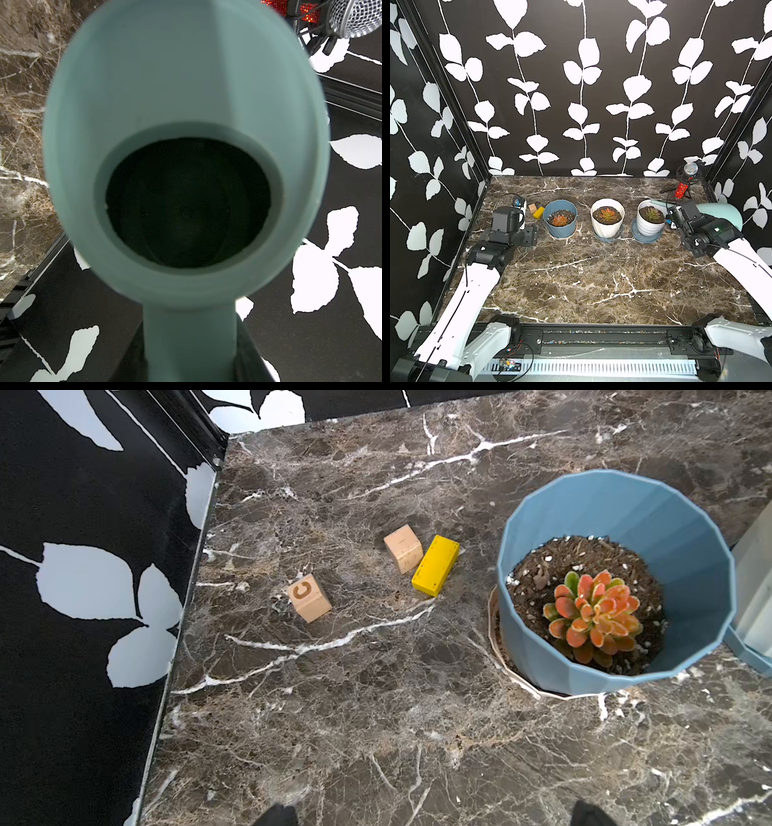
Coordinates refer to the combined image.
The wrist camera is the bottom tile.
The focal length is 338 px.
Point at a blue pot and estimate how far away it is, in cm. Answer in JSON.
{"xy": [617, 506], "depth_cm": 24.9}
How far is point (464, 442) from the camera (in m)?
0.43
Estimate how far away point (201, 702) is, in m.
0.34
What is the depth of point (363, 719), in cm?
31.5
